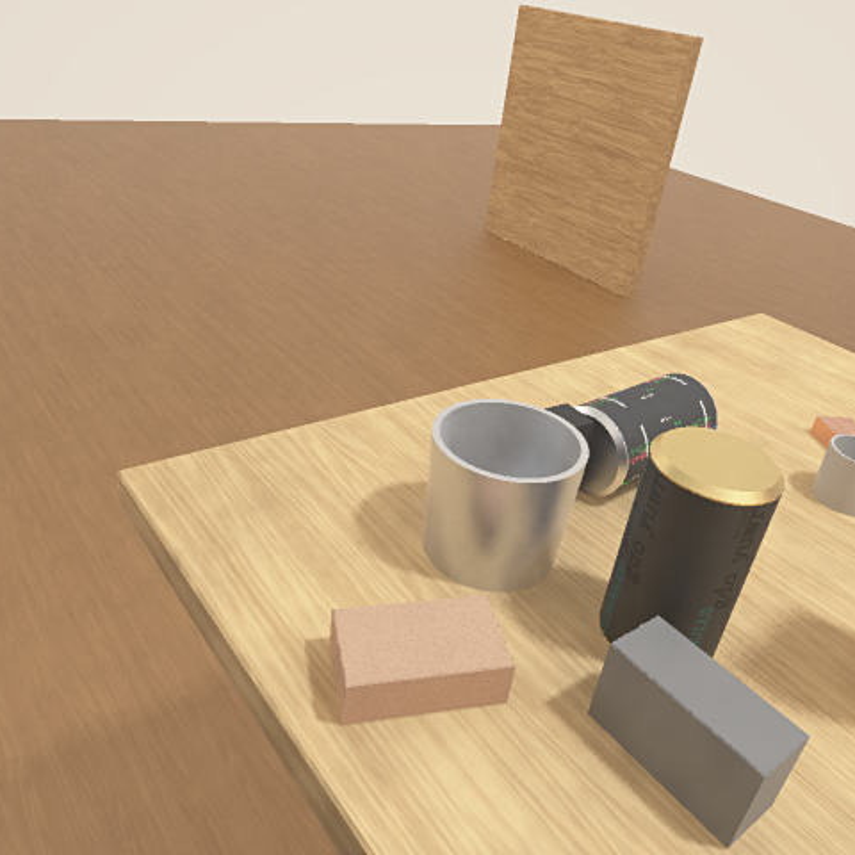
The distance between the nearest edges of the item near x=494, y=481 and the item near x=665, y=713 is 81mm.
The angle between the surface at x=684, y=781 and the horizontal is 90°.
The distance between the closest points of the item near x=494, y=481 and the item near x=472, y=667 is 31mm.
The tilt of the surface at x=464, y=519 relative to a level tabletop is 87°.
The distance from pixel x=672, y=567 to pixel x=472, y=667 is 109mm.
